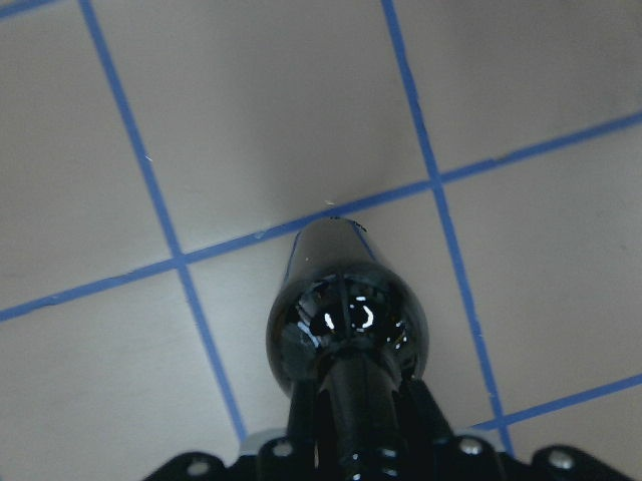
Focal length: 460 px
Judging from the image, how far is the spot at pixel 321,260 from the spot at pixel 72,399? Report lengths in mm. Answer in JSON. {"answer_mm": 359}
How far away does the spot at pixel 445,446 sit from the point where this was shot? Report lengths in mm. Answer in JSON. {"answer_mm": 116}
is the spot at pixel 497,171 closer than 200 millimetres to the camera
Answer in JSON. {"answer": false}
